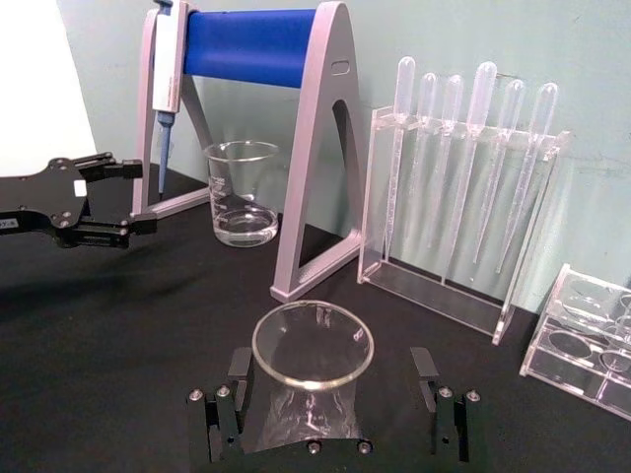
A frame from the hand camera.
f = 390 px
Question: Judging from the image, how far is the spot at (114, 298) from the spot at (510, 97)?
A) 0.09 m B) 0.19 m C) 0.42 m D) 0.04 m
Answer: C)

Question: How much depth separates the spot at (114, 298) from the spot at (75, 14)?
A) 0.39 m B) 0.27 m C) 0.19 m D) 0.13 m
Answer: A)

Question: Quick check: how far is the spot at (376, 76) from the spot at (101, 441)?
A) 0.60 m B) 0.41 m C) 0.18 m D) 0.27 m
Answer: B)

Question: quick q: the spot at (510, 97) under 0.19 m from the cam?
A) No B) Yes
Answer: A)

